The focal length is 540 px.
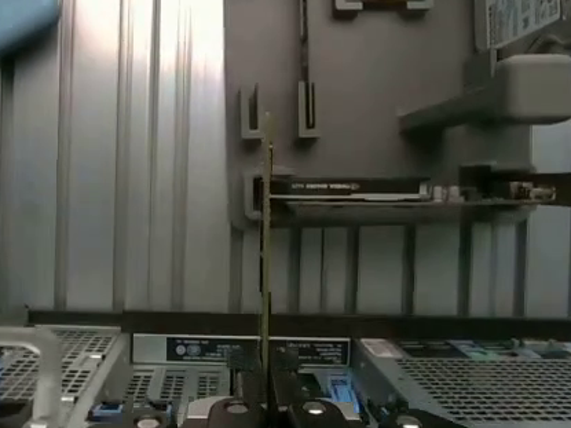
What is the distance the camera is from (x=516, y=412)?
0.259 meters

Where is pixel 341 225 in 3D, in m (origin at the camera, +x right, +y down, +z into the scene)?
(0.038, 0.007, 0.378)

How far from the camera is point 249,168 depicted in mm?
360

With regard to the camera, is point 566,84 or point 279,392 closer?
point 279,392

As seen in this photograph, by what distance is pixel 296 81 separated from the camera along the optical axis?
0.360m

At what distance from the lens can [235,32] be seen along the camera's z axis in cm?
35.6

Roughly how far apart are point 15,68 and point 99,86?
58mm

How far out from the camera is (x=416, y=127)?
1.150ft

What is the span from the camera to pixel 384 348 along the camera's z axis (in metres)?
0.345

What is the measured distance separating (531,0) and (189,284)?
0.873ft

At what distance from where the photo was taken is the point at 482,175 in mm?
360

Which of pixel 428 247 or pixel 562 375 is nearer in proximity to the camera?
pixel 562 375

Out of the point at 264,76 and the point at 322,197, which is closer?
the point at 322,197

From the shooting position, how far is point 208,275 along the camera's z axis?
0.366 m

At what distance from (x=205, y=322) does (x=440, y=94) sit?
0.721ft

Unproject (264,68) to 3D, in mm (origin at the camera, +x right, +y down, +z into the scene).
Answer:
(-14, -97, 358)

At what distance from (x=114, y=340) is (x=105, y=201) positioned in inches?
3.59

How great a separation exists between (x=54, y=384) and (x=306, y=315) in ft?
0.586

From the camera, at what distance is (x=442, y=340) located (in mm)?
370

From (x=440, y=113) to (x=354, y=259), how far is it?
12.0 centimetres

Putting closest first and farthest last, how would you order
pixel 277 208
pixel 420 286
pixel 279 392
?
1. pixel 279 392
2. pixel 277 208
3. pixel 420 286

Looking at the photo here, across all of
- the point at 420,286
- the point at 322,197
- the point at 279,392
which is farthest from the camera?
the point at 420,286

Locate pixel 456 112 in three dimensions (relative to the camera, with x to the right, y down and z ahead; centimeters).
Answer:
(8.9, -5.4, 29.2)
